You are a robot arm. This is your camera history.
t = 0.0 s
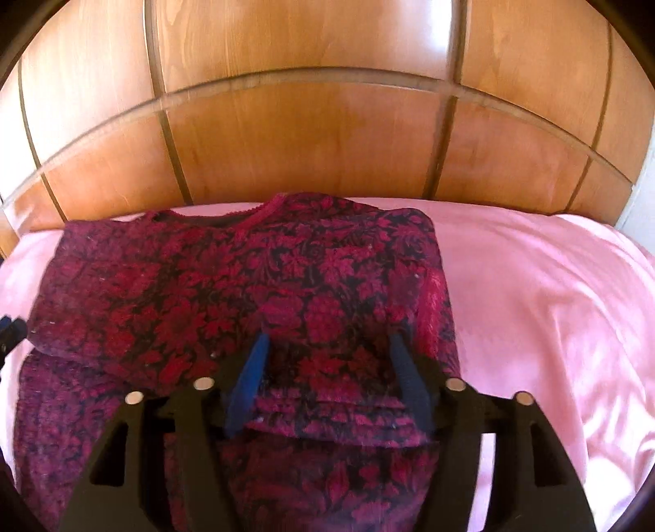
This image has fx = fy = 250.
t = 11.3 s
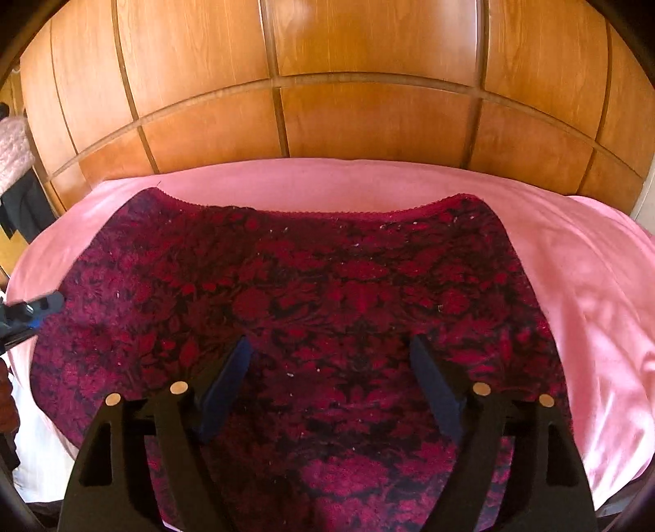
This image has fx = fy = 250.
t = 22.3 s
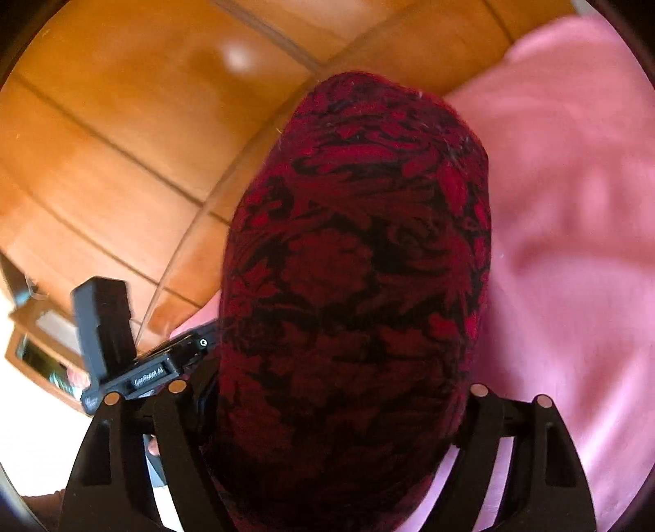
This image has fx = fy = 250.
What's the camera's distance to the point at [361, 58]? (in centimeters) 28.9
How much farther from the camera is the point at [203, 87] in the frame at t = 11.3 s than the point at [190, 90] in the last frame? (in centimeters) 8.5
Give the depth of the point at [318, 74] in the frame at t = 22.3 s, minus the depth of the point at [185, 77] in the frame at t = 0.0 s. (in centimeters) 11.6
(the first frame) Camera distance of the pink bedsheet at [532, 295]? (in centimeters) 18.2
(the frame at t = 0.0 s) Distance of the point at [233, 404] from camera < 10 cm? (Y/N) Y
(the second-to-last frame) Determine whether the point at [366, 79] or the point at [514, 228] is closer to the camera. point at [514, 228]
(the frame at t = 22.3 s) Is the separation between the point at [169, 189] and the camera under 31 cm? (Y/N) N
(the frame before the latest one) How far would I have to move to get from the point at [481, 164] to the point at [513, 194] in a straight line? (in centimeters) 13.2
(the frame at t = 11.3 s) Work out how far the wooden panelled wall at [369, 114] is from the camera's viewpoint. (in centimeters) 40.9
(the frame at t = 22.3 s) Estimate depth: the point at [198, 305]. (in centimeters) 75.4
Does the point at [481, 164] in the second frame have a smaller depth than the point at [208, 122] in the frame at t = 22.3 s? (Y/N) N
